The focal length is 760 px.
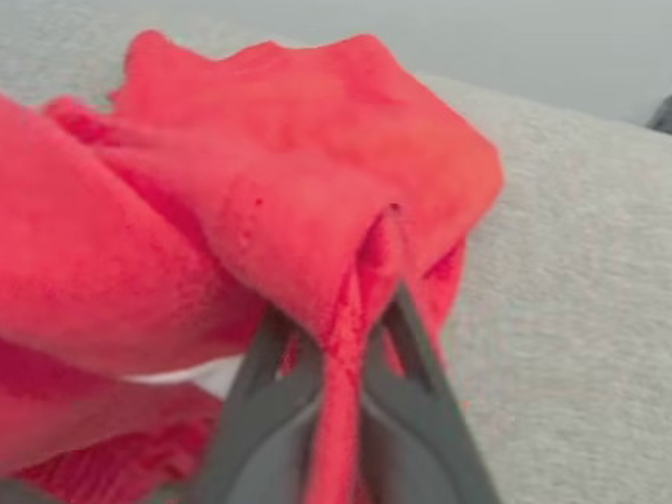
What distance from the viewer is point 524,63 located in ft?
2.182

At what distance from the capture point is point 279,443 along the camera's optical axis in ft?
0.245

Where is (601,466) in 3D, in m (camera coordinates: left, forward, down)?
(-0.079, 0.224, 0.063)

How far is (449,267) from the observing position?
25.5 centimetres

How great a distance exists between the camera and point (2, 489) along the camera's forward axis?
18.4 cm

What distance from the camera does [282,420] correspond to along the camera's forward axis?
7.7 cm

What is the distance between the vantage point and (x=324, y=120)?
0.922ft

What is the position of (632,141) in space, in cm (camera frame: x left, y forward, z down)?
(-14.5, 36.8, -5.4)

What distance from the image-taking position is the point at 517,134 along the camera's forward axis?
340 mm

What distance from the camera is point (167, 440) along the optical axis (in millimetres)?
180

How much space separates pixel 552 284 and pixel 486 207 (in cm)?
3.6

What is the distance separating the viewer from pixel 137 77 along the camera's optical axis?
0.274 metres

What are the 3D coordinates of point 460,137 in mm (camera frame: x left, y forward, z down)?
(-47, 283, -43)
